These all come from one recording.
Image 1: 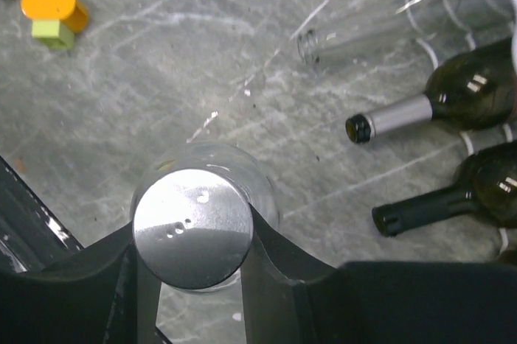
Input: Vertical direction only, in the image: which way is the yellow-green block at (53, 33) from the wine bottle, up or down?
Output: up
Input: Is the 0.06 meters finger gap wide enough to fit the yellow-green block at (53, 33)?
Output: yes
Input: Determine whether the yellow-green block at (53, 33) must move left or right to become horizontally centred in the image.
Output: right
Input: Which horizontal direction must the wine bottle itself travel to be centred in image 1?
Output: left
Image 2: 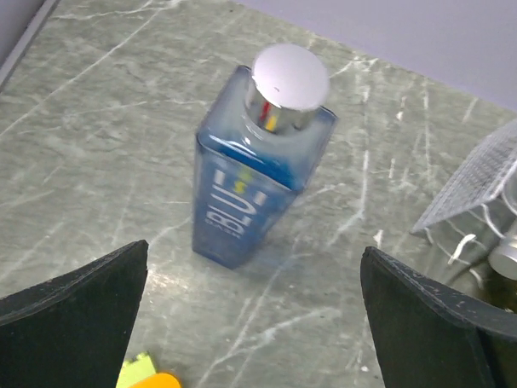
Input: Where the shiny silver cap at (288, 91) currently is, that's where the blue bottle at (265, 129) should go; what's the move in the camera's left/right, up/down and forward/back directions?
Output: right by 0.010 meters, then up by 0.012 meters, then back by 0.016 meters
